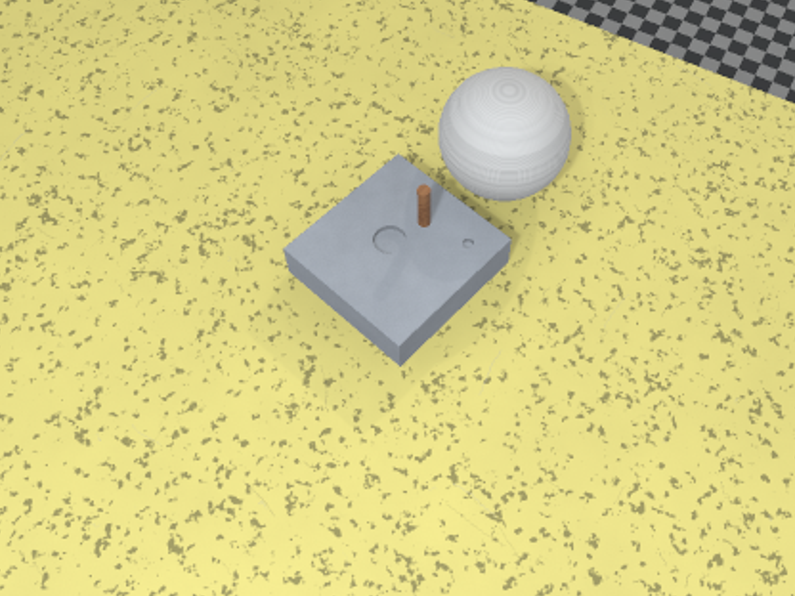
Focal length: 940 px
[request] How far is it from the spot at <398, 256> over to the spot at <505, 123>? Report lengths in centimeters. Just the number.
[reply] 8.0
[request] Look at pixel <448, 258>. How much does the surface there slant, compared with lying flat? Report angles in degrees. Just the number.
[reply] 0
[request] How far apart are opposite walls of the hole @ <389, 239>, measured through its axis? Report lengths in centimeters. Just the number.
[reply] 1.6
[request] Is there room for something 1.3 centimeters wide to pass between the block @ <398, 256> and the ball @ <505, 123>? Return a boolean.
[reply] False
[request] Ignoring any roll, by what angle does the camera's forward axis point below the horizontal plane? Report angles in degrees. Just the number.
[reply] 61
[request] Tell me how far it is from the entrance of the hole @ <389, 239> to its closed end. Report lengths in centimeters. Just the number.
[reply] 0.4
